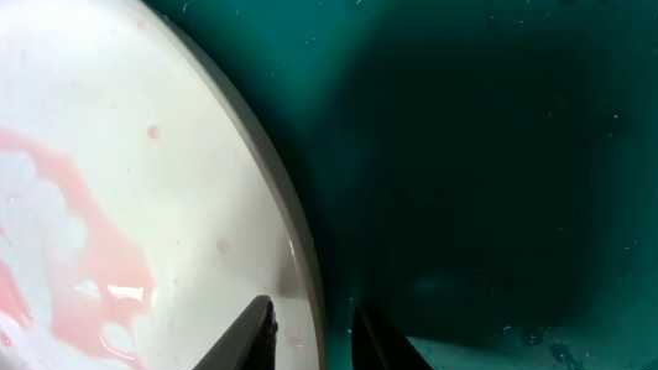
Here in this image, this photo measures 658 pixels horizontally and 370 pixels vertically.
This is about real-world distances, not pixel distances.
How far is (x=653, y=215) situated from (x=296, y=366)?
0.085 m

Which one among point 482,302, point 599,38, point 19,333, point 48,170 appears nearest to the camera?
point 599,38

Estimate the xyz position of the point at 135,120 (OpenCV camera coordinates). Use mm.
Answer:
(-51, -17, 104)

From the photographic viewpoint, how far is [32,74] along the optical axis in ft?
0.370

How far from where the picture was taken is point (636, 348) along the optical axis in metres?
0.081

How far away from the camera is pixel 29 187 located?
0.127 metres

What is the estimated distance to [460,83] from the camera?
78 mm

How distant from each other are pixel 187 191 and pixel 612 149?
0.306 feet

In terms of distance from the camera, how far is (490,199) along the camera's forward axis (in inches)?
3.24

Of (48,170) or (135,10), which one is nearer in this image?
(135,10)

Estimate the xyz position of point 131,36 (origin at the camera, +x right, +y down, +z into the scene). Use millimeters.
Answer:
(-49, -37, 97)

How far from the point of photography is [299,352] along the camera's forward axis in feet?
0.343

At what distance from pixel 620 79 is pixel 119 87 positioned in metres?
0.110

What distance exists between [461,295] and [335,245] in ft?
0.099

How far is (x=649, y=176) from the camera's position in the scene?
72mm

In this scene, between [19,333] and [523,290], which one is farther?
[19,333]

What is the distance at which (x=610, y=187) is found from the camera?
75 mm
